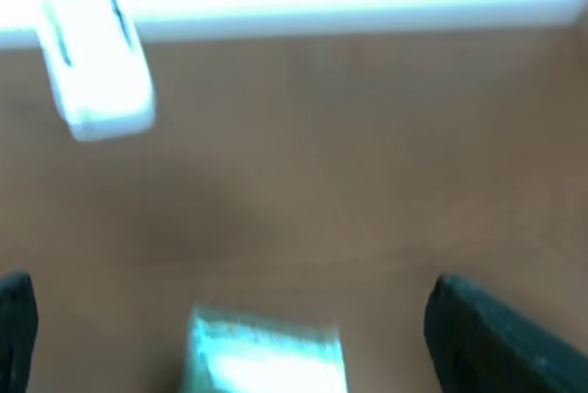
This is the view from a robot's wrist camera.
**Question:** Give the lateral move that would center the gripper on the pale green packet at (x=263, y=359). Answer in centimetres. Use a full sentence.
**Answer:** Lining my fingers up with the pale green packet at (x=263, y=359) takes a sideways move of 2.7 cm to the right.

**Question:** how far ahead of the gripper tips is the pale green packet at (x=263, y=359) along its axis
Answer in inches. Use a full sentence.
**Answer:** In the pointing direction, the distance still to close between the jaws and the pale green packet at (x=263, y=359) is 7.2 in.

